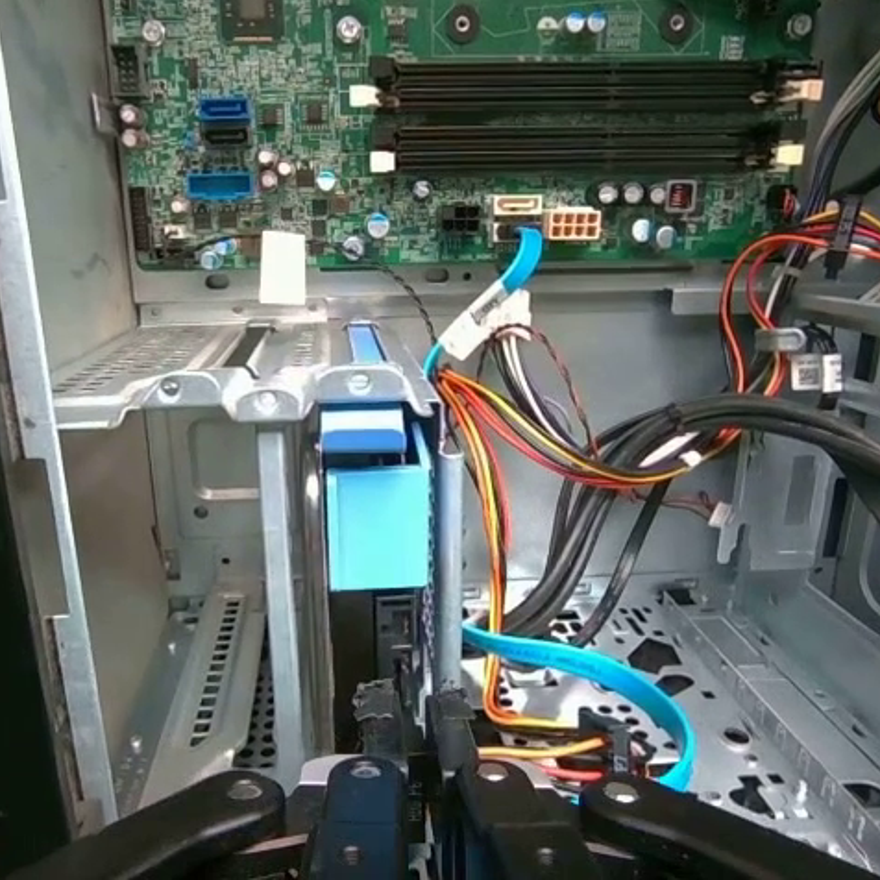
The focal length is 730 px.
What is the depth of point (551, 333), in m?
0.30
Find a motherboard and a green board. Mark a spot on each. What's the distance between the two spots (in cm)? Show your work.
Motherboard: at (387, 126), depth: about 25.3 cm
Green board: at (296, 76), depth: about 25.6 cm
Difference across the image: about 3.7 cm
Depth difference = 25.6 - 25.3 = 0.3 cm
Distance = sqrt(difference across the image^2 + depth difference^2) = sqrt(3.7^2 + 0.3^2) = 3.7 cm
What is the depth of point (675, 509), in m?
0.33
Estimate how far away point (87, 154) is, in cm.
23.3
